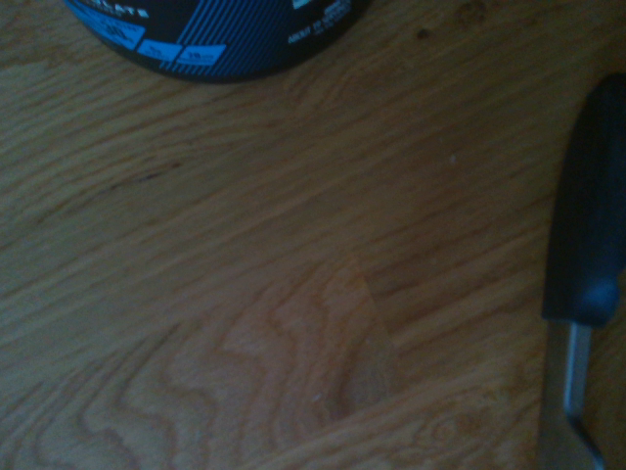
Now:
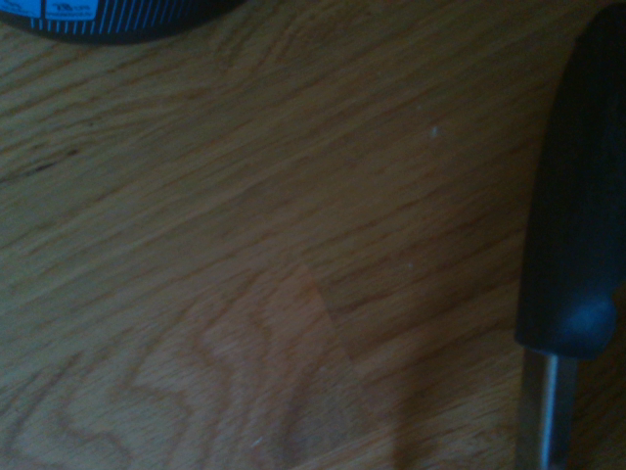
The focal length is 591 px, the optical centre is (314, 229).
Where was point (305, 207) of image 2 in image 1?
[356, 214]
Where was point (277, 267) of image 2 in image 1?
[333, 260]
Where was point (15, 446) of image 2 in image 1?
[122, 397]
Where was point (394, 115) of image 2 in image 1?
[425, 146]
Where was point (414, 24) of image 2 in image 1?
[441, 78]
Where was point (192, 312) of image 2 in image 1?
[266, 294]
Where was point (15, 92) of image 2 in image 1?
[128, 118]
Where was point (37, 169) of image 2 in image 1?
[146, 179]
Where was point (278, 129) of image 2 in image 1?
[335, 154]
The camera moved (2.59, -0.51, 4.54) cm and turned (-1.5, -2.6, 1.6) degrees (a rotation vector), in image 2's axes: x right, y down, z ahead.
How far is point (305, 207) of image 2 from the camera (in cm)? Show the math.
Match in image 1: (356, 214)
Lens distortion: small
Corrected for the turn = (356, 214) rotated by (1.5, 2.6, -1.6) degrees = (382, 197)
Disparity in x = 382 - 305 = 77 px
Pixels from centre = 382 - 314 = 68 px
Depth = (focal length * move right - pixels from centre * move ahead) / disparity = (591 * 2.59 - 68 * 4.54) / 77 = (1530.69 - 308.72) / 77 = 1221.97 / 77 = 15.9 cm
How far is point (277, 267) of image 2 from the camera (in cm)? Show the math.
Match in image 1: (333, 260)
Lens distortion: small
Corrected for the turn = (333, 260) rotated by (1.5, 2.6, -1.6) degrees = (361, 244)
Disparity in x = 361 - 277 = 84 px
Pixels from centre = 361 - 314 = 47 px
Depth = (focal length * move right - pixels from centre * move ahead) / disparity = (591 * 2.59 - 47 * 4.54) / 84 = (1530.69 - 213.38) / 84 = 1317.31 / 84 = 15.7 cm
